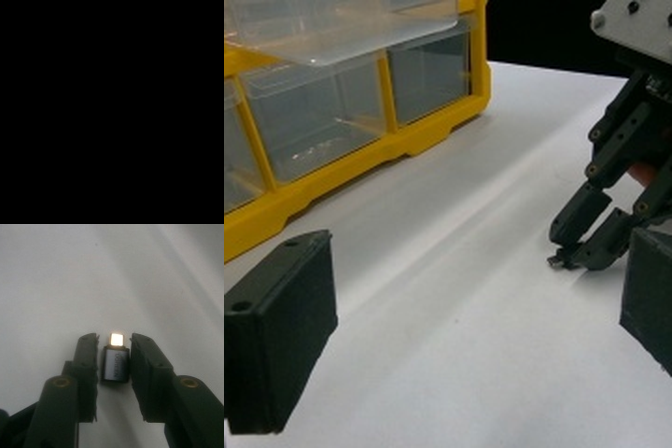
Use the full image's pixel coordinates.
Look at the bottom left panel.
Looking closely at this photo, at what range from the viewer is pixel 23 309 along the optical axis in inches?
4.53

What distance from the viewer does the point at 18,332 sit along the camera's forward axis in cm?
11.0

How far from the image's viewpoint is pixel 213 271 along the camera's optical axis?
14.8 centimetres

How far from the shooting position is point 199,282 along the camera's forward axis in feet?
0.47

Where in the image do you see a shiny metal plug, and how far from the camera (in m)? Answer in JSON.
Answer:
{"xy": [113, 364], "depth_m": 0.092}

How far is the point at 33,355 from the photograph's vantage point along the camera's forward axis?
0.353ft

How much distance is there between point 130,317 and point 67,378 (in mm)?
67

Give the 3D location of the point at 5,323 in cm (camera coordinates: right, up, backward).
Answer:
(-6.1, 0.7, -11.0)

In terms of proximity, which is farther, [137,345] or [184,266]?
[184,266]

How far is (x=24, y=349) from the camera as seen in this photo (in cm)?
10.8

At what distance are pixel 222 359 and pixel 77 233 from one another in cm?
12.5

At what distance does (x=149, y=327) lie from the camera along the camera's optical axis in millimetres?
125

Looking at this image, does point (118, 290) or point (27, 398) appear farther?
point (118, 290)

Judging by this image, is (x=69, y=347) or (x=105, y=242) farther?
(x=105, y=242)

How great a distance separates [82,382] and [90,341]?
0.079 feet

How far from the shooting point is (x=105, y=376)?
0.09 meters

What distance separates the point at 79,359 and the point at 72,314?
5.0 centimetres

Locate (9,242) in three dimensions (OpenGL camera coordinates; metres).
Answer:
(-0.067, 0.062, -0.128)
